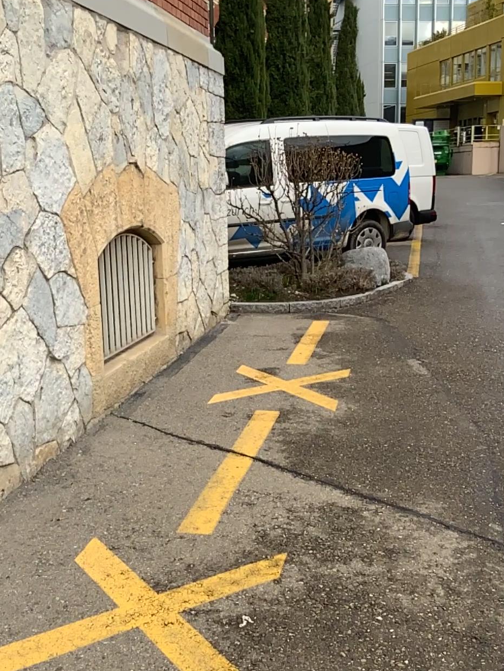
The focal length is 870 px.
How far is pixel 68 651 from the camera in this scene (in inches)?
101

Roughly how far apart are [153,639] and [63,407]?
7.22 ft

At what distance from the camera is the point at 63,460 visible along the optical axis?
4422 millimetres

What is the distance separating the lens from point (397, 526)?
11.8ft

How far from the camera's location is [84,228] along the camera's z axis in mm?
4705

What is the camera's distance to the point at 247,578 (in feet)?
8.31

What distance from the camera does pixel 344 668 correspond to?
2.56 metres

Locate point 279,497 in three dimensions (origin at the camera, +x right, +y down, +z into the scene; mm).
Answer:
(124, 735, 3903)

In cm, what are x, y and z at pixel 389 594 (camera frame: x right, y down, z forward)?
(48, 91, 301)

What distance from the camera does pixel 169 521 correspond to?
3.63m

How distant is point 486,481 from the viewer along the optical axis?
411cm

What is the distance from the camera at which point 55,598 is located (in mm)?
2991

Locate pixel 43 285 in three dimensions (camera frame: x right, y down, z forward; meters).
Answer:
(-1.03, -0.24, 4.27)
